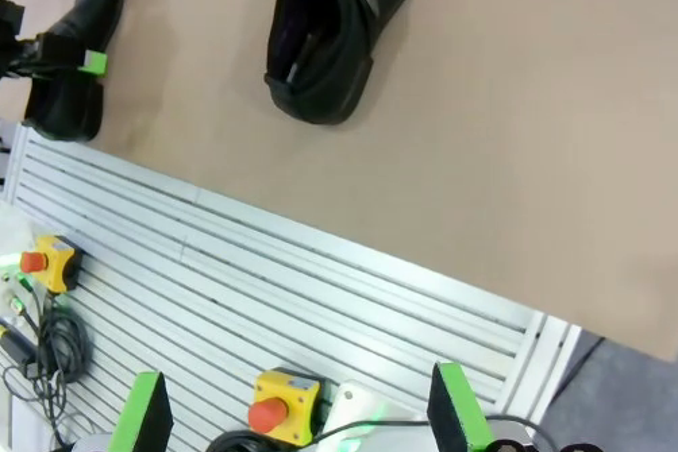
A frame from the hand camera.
<question>Would a 100 millimetres slot accommodate the yellow stop button widthwise? Return a boolean.</question>
<answer>true</answer>
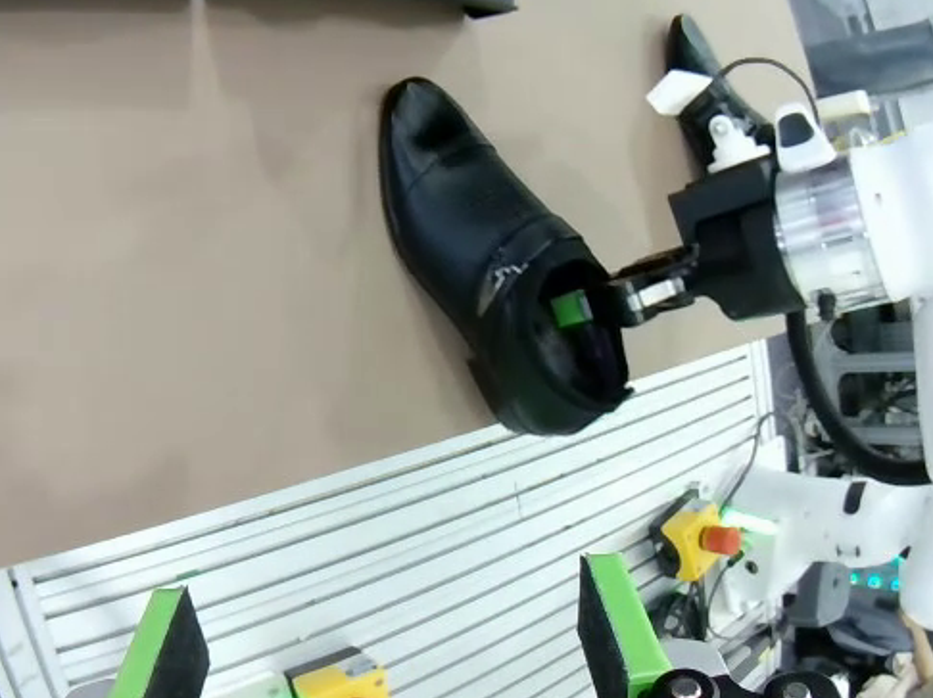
<question>Would a 80 millimetres slot accommodate the held shoe widthwise? Return a boolean.</question>
<answer>false</answer>
